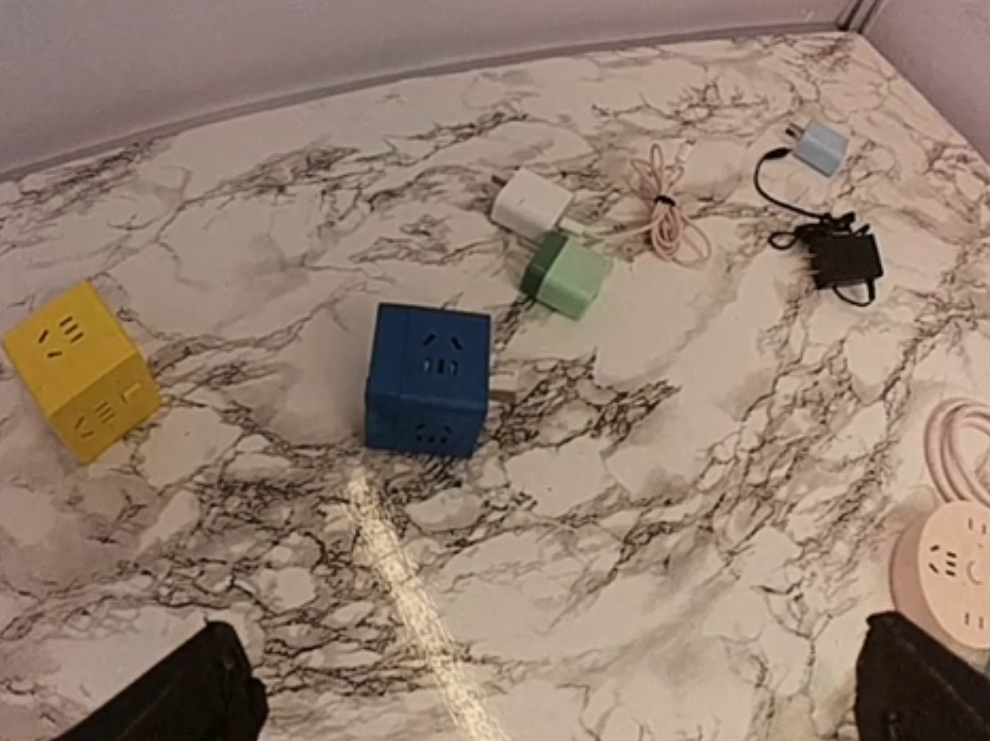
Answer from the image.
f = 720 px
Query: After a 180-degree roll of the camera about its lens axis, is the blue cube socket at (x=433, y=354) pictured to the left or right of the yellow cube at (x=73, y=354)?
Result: left
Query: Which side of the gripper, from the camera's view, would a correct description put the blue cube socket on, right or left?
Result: left
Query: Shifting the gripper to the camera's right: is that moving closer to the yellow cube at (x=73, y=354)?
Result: no
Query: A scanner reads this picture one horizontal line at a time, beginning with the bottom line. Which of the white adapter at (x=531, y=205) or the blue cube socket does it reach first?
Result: the blue cube socket
